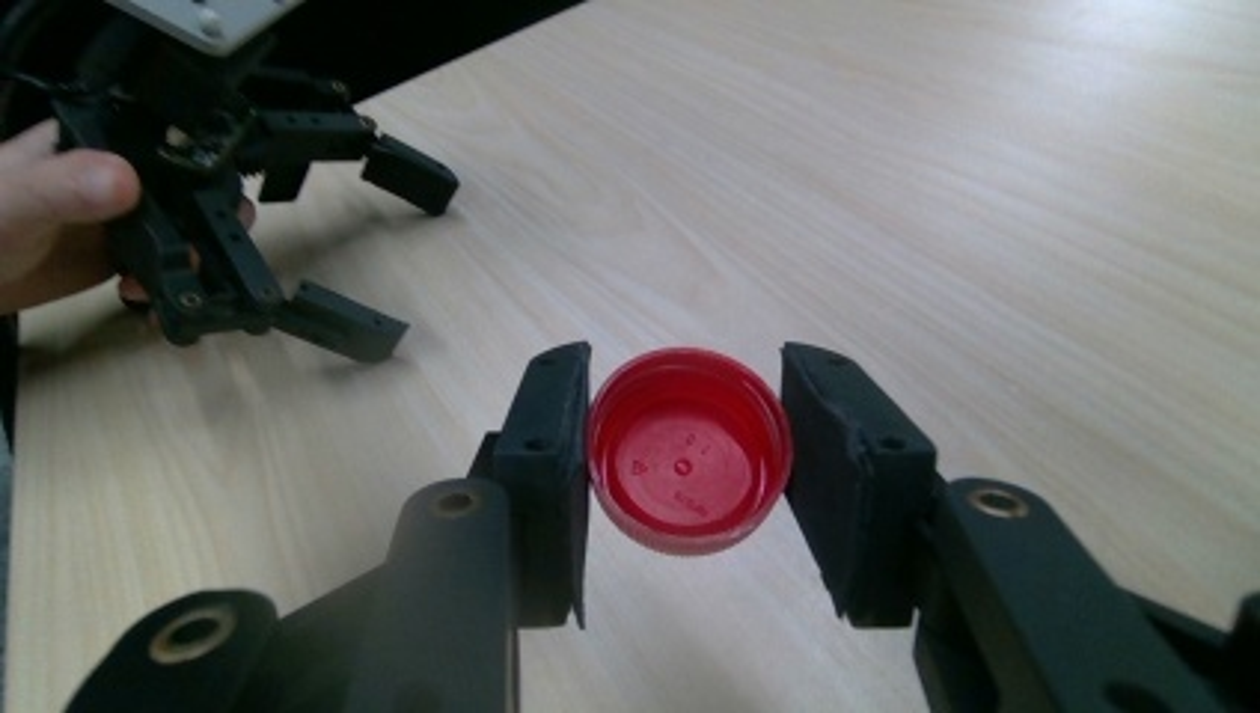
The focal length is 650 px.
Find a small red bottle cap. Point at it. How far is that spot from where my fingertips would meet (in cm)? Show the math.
Where the fingertips would meet: at (680, 393), depth ≈ 11.2 cm
Small red bottle cap: at (687, 438), depth ≈ 9.8 cm
Forward = object depth - fingertip depth = 9.8 - 11.2 = -1.4 cm
Right of the fingertips ≈ 0.0 cm
Down from the fingertips ≈ 0.6 cm
Distance = sqrt(forward^2 + right^2 + down^2) = sqrt((-1.4)^2 + 0.0^2 + 0.6^2) = 1.5 cm
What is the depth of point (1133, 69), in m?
0.298
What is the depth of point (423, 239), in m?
0.302
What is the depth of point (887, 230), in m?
0.254
